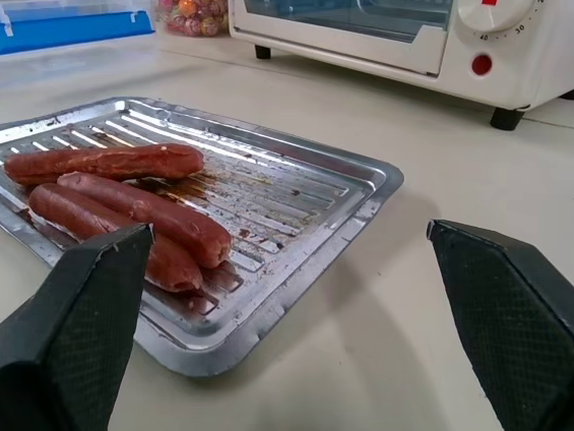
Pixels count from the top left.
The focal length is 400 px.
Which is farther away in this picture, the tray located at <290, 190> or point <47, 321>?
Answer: the tray located at <290, 190>
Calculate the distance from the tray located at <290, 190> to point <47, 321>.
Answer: 14.8 cm
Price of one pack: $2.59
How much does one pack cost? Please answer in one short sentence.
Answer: One pack costs $2.59.
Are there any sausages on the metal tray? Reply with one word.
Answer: Yes
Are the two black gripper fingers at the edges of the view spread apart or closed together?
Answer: Spread apart
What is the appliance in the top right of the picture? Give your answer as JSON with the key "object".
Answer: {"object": "toaster oven"}
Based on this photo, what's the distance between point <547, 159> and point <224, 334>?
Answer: 23.4 cm
